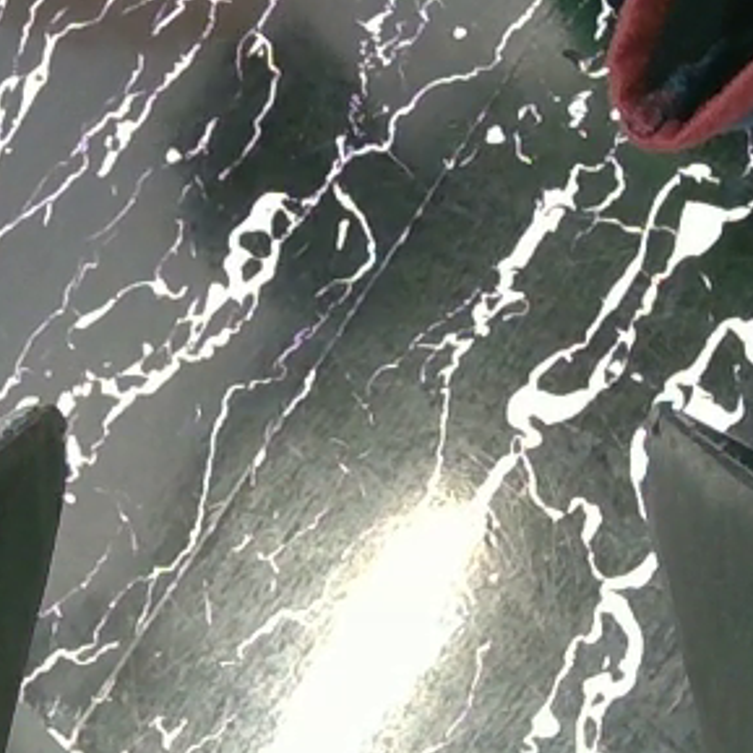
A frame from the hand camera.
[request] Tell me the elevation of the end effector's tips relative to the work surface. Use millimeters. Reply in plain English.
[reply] The tips are 172 mm up.
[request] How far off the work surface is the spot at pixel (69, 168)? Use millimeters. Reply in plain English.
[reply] Its height is 0 mm.
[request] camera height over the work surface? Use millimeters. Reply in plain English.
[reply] The camera is at 305 mm.
